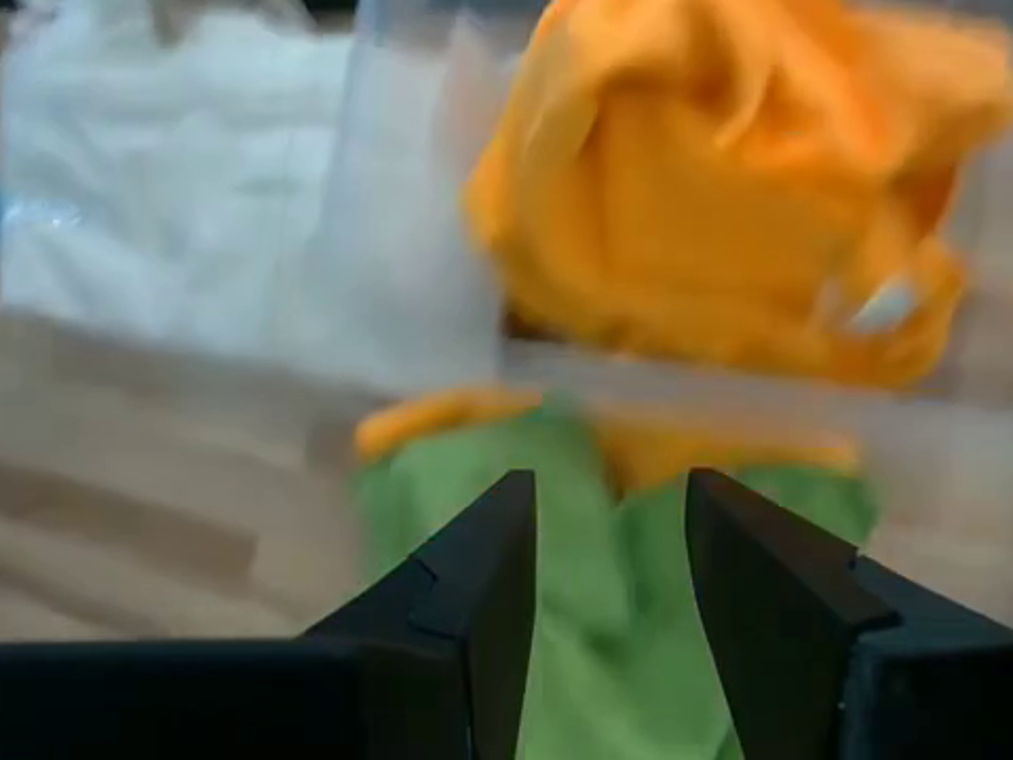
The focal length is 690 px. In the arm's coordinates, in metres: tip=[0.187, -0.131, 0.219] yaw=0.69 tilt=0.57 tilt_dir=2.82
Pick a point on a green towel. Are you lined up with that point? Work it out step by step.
Green towel: at (596, 552)
Where the gripper would land: (735, 477)
Error right in the picture ≈ -0.050 m
Error up in the picture ≈ -0.030 m
Picture right, in the arm's axes = (cos(yaw), sin(yaw)) = (cos(0.69), sin(0.69)) = (0.771, 0.637)
Picture up, in the arm's axes = (-sin(yaw), cos(yaw)) = (-0.637, 0.771)
Move = error right × picture right + error up × picture up = -0.050 × (0.771, 0.637) + (-0.030) × (-0.637, 0.771) = (-0.019, -0.055) m
Target = tip + move = (0.187, -0.131) + (-0.019, -0.055) = (0.168, -0.186) m
Length of the move = √((-0.019)² + (-0.055)²) = 0.058 m
Lined up (within 0.02 m)? 0.058 ≥ 0.02, so no
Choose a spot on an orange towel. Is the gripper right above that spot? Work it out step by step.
Orange towel: at (754, 169)
Where the gripper would land: (735, 477)
Error right in the picture ≈ 0.019 m
Error up in the picture ≈ 0.092 m
Picture right, in the arm's axes = (cos(yaw), sin(yaw)) = (cos(0.69), sin(0.69)) = (0.771, 0.637)
Picture up, in the arm's axes = (-sin(yaw), cos(yaw)) = (-0.637, 0.771)
Move = error right × picture right + error up × picture up = 0.019 × (0.771, 0.637) + 0.092 × (-0.637, 0.771) = (-0.044, 0.083) m
Target = tip + move = (0.187, -0.131) + (-0.044, 0.083) = (0.143, -0.048) m
Length of the move = √((-0.044)² + 0.083²) = 0.094 m
Lined up (within 0.02 m)? 0.094 ≥ 0.02, so no
